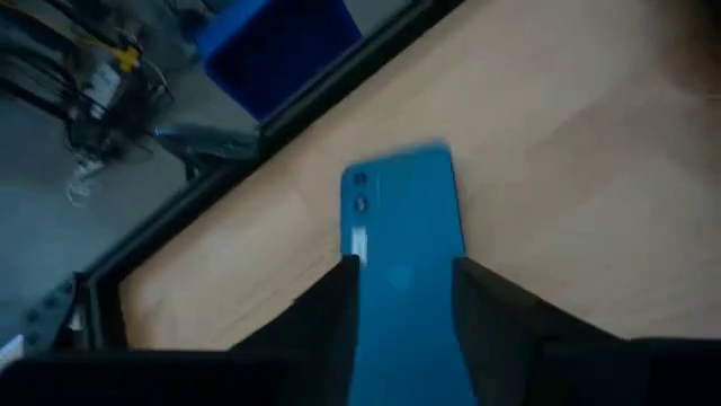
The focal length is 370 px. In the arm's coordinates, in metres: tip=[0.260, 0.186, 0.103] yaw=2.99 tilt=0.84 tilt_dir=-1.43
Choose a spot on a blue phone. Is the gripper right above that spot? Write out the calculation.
Blue phone: at (401, 231)
Where the gripper would land: (445, 323)
Offset right in the picture ≈ -0.021 m
Offset up in the picture ≈ 0.057 m
Picture right, in the arm's axes = (cos(yaw), sin(yaw)) = (cos(2.99), sin(2.99)) = (-0.989, 0.151)
Picture up, in the arm's axes = (-sin(yaw), cos(yaw)) = (-0.151, -0.989)
Move = offset right × picture right + offset up × picture up = -0.021 × (-0.989, 0.151) + 0.057 × (-0.151, -0.989) = (0.012, -0.060) m
Target = tip + move = (0.260, 0.186) + (0.012, -0.060) = (0.272, 0.126) m
Distance to move = √(0.012² + (-0.060)²) = 0.061 m
Lined up (within 0.02 m)? 0.061 ≥ 0.02, so no
